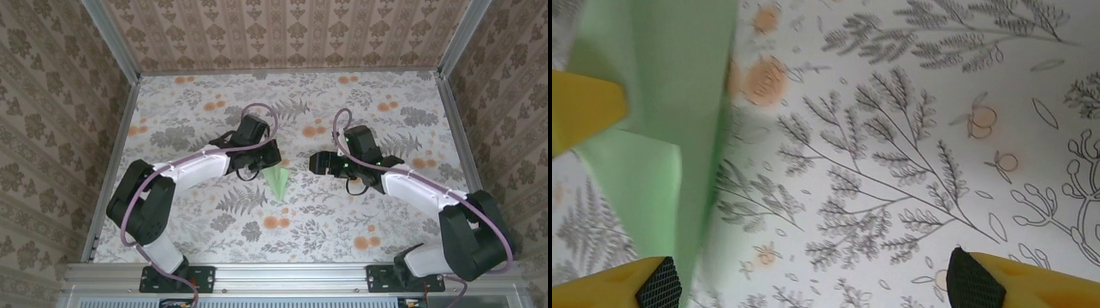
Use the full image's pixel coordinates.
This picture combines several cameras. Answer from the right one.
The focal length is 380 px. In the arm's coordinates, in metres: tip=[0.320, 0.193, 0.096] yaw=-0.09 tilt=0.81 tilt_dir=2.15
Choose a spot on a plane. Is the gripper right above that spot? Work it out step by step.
Plane: at (658, 90)
Spot straight below the gripper: (919, 235)
Error right in the image ≈ -0.107 m
Error up in the image ≈ 0.070 m
Image right, in the arm's axes = (cos(yaw), sin(yaw)) = (cos(-0.09), sin(-0.09)) = (0.996, -0.090)
Image up, in the arm's axes = (-sin(yaw), cos(yaw)) = (0.090, 0.996)
Move = error right × image right + error up × image up = -0.107 × (0.996, -0.090) + 0.070 × (0.090, 0.996) = (-0.100, 0.079) m
New position = tip + move = (0.320, 0.193) + (-0.100, 0.079) = (0.220, 0.272) m
Distance to move = √((-0.100)² + 0.079²) = 0.127 m
Lined up (within 0.02 m)? 0.127 ≥ 0.02, so no
